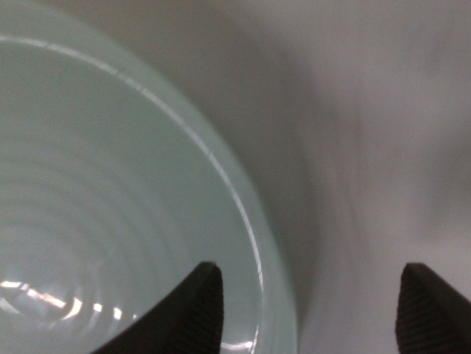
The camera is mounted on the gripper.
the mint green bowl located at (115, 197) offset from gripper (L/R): 63 millimeters left
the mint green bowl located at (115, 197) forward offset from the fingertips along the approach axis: 36 millimeters
